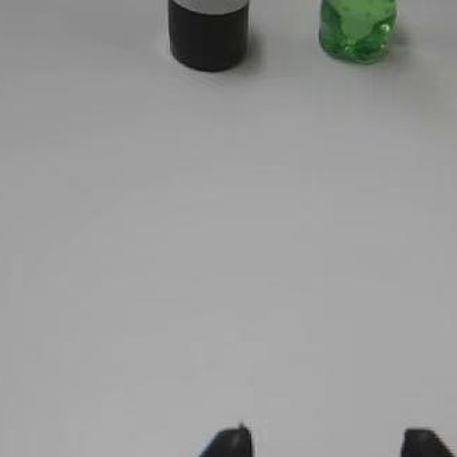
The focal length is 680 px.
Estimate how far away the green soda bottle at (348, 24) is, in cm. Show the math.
Physical size ≈ 5.4 cm
Endpoints: (321, 23), (393, 27)
Apparent size = √((393 − 321)² + (27 − 23)²) = 72 px
Distance = focal length × physical size ÷ apparent size = 680 × 5.4 ÷ 72 = 51.0 cm
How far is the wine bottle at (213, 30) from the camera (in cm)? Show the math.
Physical size ≈ 5.6 cm
Endpoints: (169, 30), (247, 30)
Apparent size = 247 − 169 = 78 px
Distance = focal length × physical size ÷ apparent size = 680 × 5.6 ÷ 78 = 48.8 cm
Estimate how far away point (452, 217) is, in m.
0.438
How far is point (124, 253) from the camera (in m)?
0.398
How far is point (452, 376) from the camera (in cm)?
36.7
